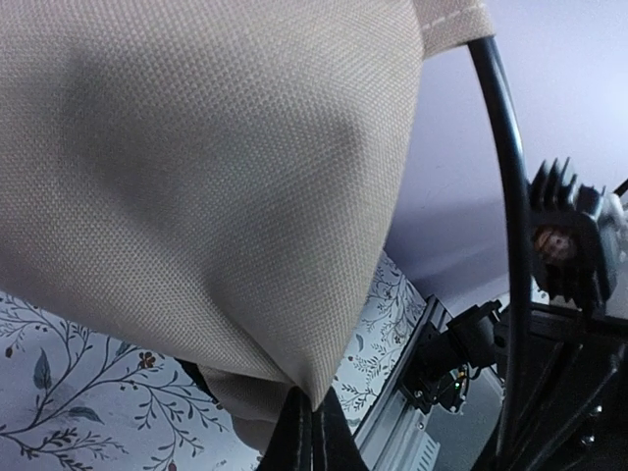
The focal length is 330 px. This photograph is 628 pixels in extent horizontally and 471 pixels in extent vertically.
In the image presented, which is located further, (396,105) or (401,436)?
(401,436)

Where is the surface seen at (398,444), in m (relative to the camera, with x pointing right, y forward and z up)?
(0.107, 0.342, -0.259)

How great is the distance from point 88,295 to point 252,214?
0.143 feet

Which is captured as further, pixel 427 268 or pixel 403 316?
pixel 427 268

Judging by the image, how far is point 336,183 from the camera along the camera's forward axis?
0.200ft

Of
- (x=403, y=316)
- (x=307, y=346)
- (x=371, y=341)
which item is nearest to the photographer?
(x=307, y=346)

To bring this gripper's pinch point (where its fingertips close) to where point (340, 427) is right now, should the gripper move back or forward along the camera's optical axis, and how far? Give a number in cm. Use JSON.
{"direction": "back", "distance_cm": 2.5}

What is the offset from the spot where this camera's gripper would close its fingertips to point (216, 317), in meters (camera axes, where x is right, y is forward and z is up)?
(-0.022, -0.020, 0.032)

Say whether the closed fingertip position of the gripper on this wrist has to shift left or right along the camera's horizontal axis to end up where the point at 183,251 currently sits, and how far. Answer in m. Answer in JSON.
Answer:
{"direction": "left", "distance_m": 0.027}

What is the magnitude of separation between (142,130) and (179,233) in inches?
0.88

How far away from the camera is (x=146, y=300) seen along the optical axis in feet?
0.224

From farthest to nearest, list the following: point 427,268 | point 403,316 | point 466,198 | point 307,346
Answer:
point 427,268, point 466,198, point 403,316, point 307,346

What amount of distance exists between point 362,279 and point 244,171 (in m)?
0.033

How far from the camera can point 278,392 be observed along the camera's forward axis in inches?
3.55

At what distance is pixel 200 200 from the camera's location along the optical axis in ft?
0.207

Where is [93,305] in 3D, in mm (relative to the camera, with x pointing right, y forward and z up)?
(-51, 66, -17)

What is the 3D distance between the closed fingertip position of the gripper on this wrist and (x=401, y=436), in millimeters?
350

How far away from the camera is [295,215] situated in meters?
0.063

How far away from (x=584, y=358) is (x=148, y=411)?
0.276m

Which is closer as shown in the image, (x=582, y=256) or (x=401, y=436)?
(x=582, y=256)

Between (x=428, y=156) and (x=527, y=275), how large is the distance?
1.973 ft

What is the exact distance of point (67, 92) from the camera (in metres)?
0.048

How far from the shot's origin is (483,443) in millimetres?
443

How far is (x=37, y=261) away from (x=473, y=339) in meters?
0.469

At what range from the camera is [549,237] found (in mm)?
95

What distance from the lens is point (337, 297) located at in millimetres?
69

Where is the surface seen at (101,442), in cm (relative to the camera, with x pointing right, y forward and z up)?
(-14.7, 17.1, -14.8)
